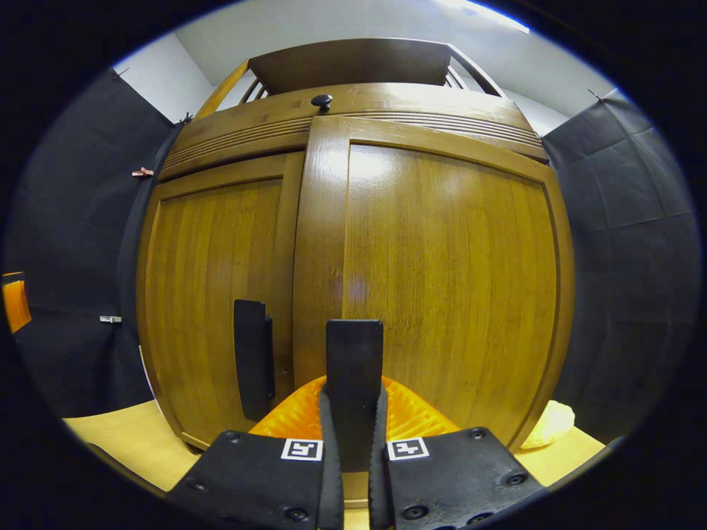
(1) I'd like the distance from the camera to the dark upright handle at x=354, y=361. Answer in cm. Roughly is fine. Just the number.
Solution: 11
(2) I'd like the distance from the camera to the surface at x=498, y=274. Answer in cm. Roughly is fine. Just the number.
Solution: 17
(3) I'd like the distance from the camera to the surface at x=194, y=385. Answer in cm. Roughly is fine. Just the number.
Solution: 21
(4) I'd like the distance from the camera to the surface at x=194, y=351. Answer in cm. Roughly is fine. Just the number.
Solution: 22
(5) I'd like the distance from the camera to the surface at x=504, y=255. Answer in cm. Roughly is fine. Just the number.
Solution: 17
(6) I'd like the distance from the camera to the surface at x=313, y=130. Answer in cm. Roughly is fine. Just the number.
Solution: 17
